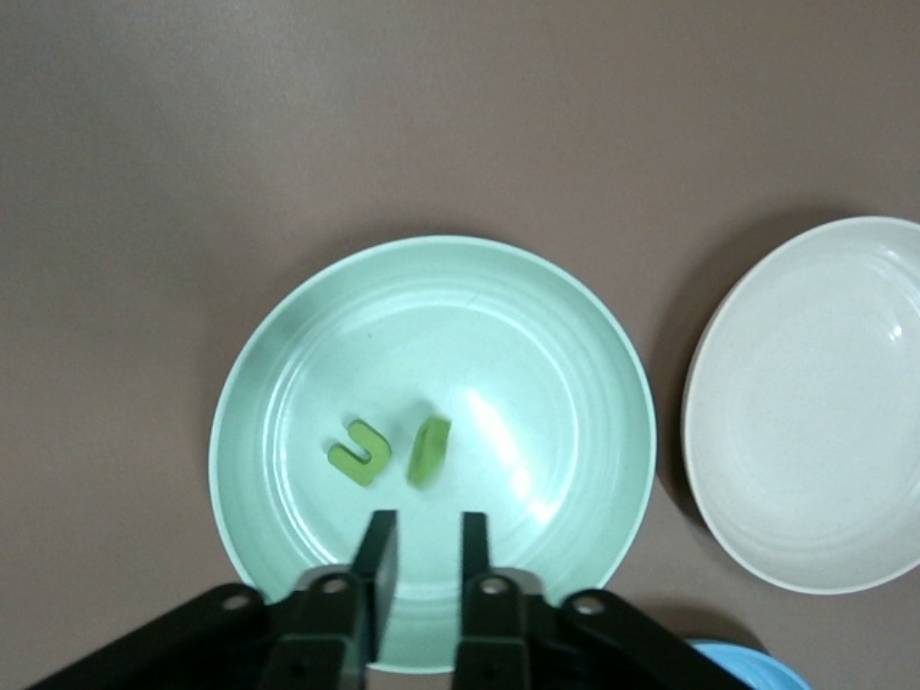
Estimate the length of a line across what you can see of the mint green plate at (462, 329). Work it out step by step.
True span ≈ 19.2 cm
Edges: (230, 554), (626, 338)
Apparent span = √((626 - 230)² + (554 - 338)²) = 451 px
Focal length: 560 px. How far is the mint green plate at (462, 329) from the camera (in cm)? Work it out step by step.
Depth = focal length × true span / apparent span = 560 × 19.2 / 451 = 23.8 cm
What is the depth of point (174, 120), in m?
0.231
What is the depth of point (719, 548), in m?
0.309
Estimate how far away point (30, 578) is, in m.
0.242
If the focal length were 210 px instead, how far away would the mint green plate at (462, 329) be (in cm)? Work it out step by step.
Depth = focal length × true span / apparent span = 210 × 19.2 / 451 = 8.9 cm
